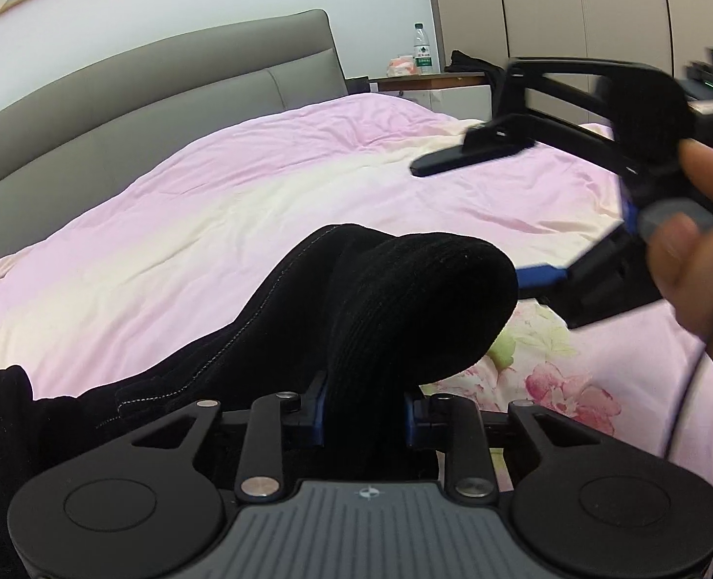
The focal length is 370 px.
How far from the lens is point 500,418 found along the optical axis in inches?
3.59

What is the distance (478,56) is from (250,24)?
1161 mm

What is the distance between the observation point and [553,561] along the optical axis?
0.037 metres

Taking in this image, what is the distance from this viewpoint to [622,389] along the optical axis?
18.4cm

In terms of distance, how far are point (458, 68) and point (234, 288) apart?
5.633 ft

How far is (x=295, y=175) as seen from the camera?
2.147 ft

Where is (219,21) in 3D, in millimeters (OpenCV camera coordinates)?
(-537, -1030, 1028)

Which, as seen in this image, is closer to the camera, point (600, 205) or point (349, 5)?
point (600, 205)

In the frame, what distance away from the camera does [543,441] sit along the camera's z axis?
6.9 cm

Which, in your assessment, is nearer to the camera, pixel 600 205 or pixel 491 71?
pixel 600 205

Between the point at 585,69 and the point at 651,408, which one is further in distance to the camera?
the point at 651,408

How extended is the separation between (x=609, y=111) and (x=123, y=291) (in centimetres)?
52.9

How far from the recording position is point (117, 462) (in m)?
0.058

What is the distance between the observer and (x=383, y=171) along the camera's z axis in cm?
59.5

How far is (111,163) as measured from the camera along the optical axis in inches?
34.53

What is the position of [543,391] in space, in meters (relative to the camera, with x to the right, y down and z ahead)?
(0.121, 0.067, 0.205)

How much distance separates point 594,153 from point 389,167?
501 mm

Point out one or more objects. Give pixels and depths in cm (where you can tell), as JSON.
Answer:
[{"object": "pink floral quilt", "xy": [220, 222], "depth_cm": 53.3}, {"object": "black ribbed fabric pants", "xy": [415, 305]}]
